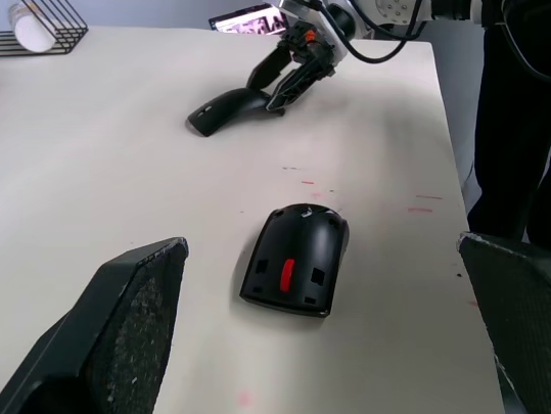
<question>The spot at (40,13) or the spot at (316,313), which one's closer?</question>
<answer>spot at (316,313)</answer>
<question>What's the z-distance of the spot at (281,174) from the camera? I need it in millimeters. Leave out the unit.</question>
<answer>377</answer>
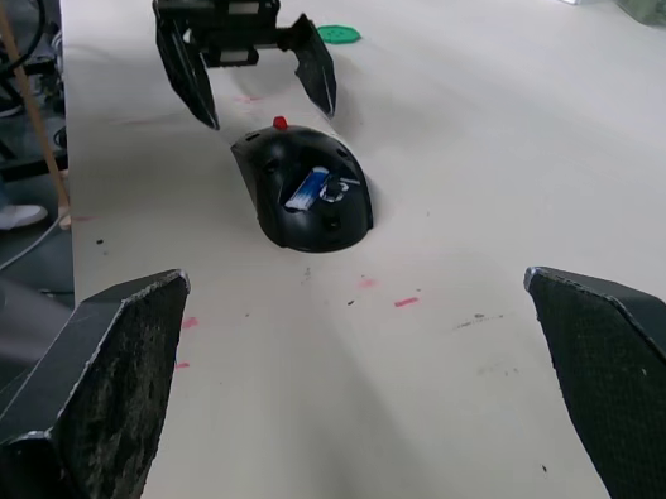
<question>The spot at (564,334) or the spot at (287,416), which one's closer?</question>
<answer>spot at (564,334)</answer>
<question>What's the z-distance of the spot at (611,466) from the camera? I need it in millimeters. Leave out the unit.</question>
<answer>78</answer>
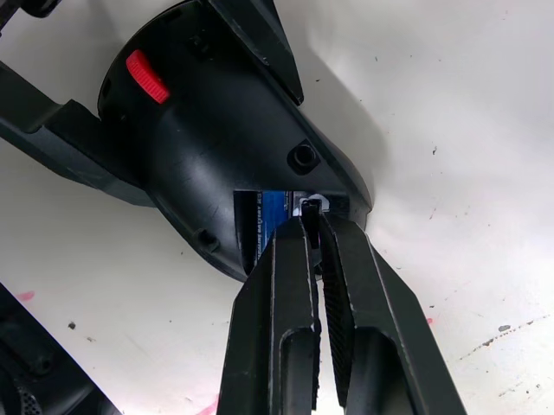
<question>The spot at (185,303) or the spot at (19,377), which one's closer?</question>
<answer>spot at (185,303)</answer>
<question>What's the z-distance of the spot at (132,337) from the camera? I need it in millimeters. Leave out the unit.</question>
<answer>165</answer>
